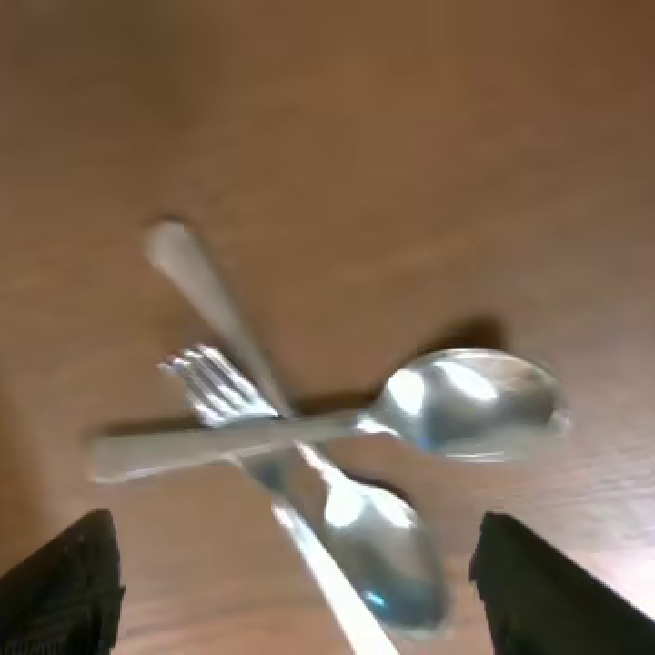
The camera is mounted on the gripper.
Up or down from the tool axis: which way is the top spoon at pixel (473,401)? down
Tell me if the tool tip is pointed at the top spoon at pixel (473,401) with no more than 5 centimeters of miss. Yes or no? no
